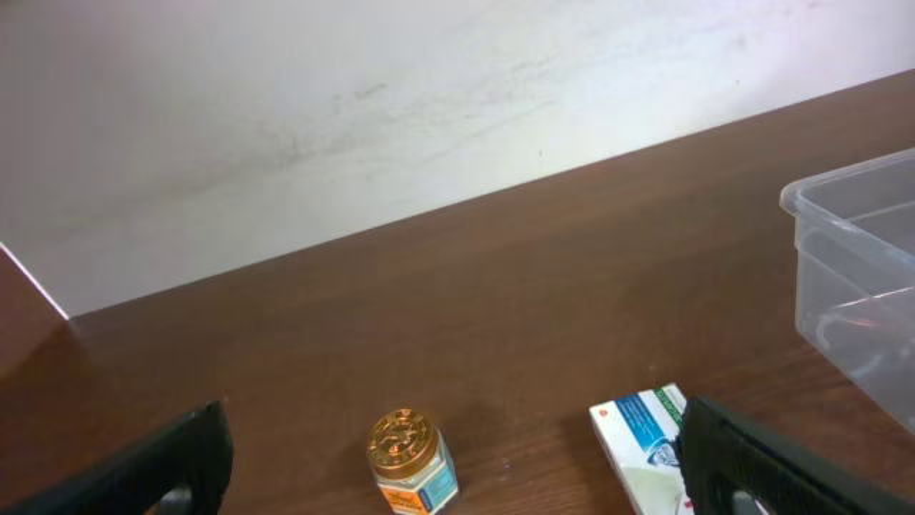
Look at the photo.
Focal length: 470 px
> Alignment to the small gold-lidded jar, two components please: lateral and vertical.
left: 2.5 centimetres, down: 12.2 centimetres
> To get my fingers lined up with the box located at (636, 421), which way and how far do I move sideways?
right: 9.5 centimetres
> Quick check: fingertips to the box located at (636, 421), along the approach axis, how far?
11.2 centimetres
> Could you estimate how far the container located at (849, 205) is from the fingertips of the gripper?
29.3 centimetres
